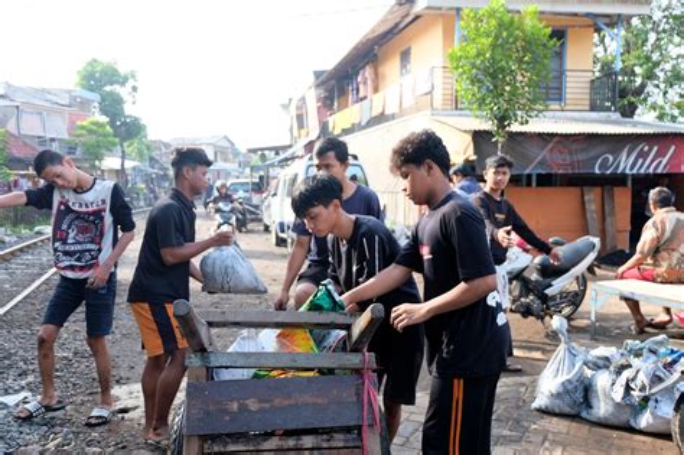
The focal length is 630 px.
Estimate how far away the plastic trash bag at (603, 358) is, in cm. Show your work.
Edge pixels: (585, 360), (621, 354)
Real span ≈ 27.2 cm
Span in pixels = √((621 - 585)² + (360 - 354)²) = 36 px
Depth = focal length × real span / span in pixels = 630 × 27.2 / 36 = 476.0 cm
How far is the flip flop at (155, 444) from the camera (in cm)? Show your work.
Edge pixels: (144, 443), (169, 444)
Real span ≈ 15.0 cm
Span in pixels = √((169 - 144)² + (444 - 443)²) = 25 px
Depth = focal length × real span / span in pixels = 630 × 15.0 / 25 = 378.0 cm
